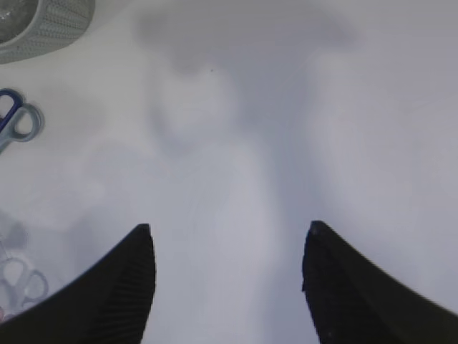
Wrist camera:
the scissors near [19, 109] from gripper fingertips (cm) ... 28.1
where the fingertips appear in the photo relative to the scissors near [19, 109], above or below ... below
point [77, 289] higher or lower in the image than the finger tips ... lower
